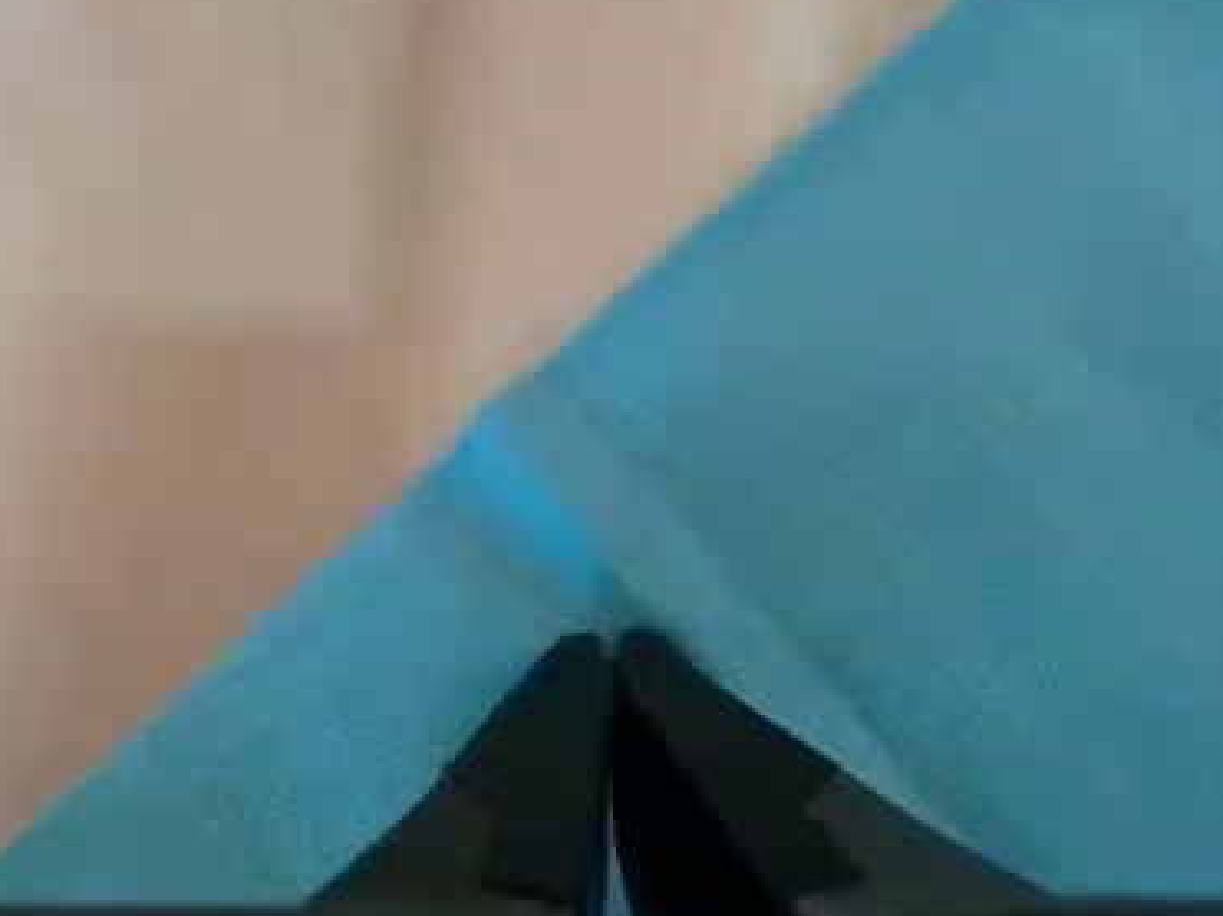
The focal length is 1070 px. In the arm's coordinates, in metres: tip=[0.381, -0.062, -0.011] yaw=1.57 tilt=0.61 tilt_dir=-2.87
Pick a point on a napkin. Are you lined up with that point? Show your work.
Napkin: pixel (525, 518)
Spot straight below the gripper: (605, 700)
Offset right in the picture ≈ -0.008 m
Offset up in the picture ≈ 0.018 m
Picture right, in the arm's axes = (cos(yaw), sin(yaw)) = (cos(1.57), sin(1.57)) = (0.001, 1.000)
Picture up, in the arm's axes = (-sin(yaw), cos(yaw)) = (-1.000, 0.001)
Move = offset right × picture right + offset up × picture up = -0.008 × (0.001, 1.000) + 0.018 × (-1.000, 0.001) = (-0.018, -0.008) m
Goal = tip + move = (0.381, -0.062) + (-0.018, -0.008) = (0.363, -0.070) m
Length of the move = √((-0.018)² + (-0.008)²) = 0.01970 m
Lined up (within 0.02 m)? 0.01970 < 0.02, so yes
